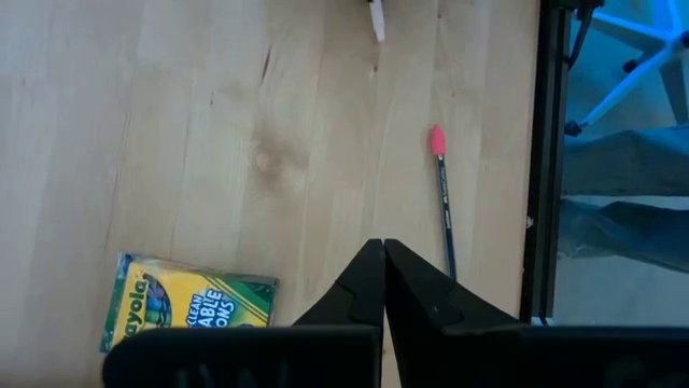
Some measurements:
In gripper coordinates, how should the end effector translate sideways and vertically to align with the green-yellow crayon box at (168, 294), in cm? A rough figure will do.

13 centimeters to the left, 8 centimeters down

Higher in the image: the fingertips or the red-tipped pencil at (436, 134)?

the red-tipped pencil at (436, 134)

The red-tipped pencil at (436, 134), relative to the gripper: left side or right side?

right

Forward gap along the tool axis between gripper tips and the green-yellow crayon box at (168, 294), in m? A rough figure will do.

approx. 0.09 meters

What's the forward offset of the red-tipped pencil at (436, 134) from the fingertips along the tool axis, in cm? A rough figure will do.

approx. 19 centimeters

